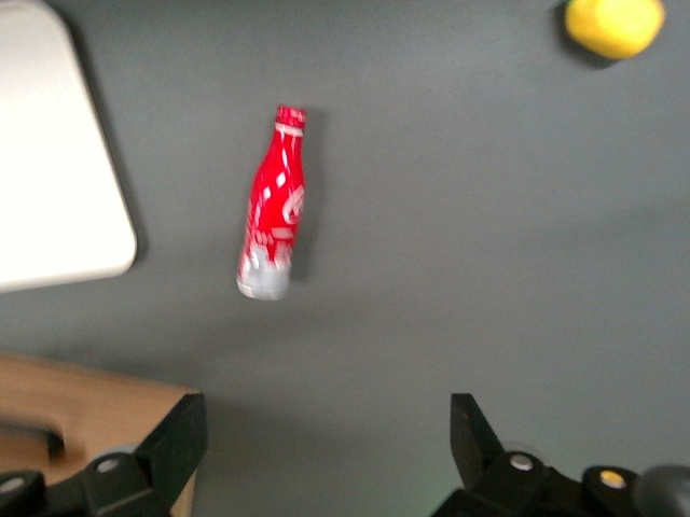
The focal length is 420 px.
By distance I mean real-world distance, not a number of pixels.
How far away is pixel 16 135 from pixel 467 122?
44.8 cm

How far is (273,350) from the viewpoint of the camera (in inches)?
19.19

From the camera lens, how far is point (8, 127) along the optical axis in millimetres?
409

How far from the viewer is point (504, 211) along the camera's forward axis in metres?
0.43

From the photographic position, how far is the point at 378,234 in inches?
17.59

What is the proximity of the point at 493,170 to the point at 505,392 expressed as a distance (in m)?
0.27

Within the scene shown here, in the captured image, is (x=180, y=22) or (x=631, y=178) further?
(x=631, y=178)

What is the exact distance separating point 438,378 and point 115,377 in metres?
0.39

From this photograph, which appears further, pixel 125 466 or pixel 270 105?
pixel 270 105

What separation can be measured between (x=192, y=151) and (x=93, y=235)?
0.473ft

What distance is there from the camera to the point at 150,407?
0.47 meters

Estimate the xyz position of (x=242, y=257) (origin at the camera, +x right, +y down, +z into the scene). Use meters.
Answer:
(-0.109, -0.001, 0.422)

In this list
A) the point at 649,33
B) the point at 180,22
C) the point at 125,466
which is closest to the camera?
the point at 125,466

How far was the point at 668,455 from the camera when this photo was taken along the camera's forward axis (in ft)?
1.78

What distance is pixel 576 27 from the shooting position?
1.164 feet

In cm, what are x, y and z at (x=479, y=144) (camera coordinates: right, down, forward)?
(12.9, -11.4, 41.3)

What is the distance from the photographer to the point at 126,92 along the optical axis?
0.40 m

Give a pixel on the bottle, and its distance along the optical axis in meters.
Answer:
(275, 208), 0.390 meters
